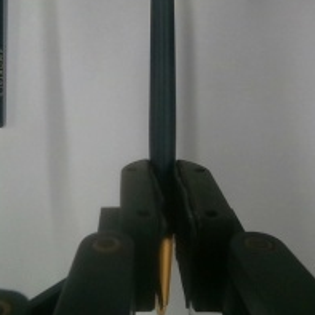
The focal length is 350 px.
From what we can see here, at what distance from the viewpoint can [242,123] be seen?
18.1 centimetres

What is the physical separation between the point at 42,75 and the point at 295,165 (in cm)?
13.7

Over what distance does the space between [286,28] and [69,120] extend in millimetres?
121

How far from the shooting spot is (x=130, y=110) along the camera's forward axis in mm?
177

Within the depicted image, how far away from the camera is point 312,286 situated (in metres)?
0.06

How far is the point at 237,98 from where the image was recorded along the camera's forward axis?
0.596 feet

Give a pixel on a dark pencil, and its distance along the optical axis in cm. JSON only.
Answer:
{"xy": [162, 72], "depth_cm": 9.3}

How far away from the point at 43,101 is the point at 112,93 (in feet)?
0.12

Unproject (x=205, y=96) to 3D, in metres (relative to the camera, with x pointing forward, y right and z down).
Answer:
(0.180, 0.024, -0.031)

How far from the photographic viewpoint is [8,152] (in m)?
0.17

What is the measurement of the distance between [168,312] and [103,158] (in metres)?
0.08

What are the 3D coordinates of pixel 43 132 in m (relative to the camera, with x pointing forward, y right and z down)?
(0.172, -0.057, -0.013)

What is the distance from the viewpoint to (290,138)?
0.18 metres

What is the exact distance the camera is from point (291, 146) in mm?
183

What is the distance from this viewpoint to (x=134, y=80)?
0.18 metres
